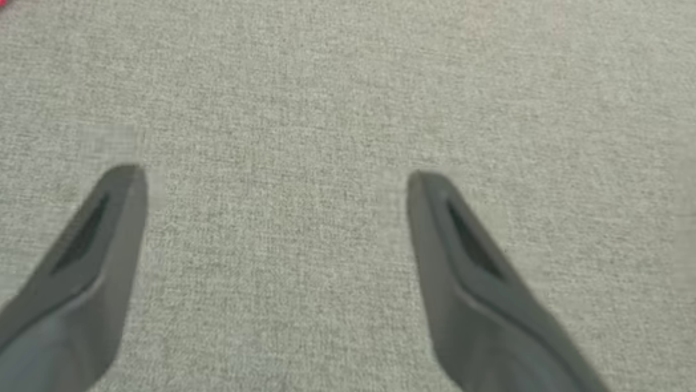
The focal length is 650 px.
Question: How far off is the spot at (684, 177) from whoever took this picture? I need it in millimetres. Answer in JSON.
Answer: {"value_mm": 282}

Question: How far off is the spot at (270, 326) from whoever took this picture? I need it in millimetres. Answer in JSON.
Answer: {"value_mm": 194}

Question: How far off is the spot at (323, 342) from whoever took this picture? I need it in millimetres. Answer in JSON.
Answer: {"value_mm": 197}

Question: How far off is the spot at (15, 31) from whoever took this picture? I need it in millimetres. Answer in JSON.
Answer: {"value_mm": 229}

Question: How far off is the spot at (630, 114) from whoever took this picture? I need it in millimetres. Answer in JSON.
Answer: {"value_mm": 295}

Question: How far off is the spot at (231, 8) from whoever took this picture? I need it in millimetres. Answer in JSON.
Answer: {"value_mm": 269}

